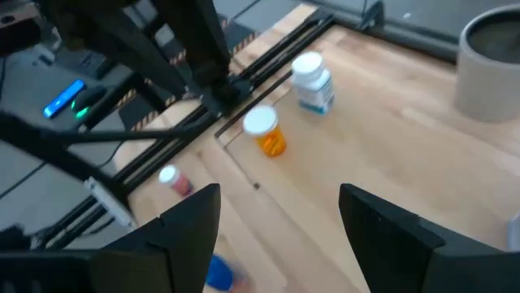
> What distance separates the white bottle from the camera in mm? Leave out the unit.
339
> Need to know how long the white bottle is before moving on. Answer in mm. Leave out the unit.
90
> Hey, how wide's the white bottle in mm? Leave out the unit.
51
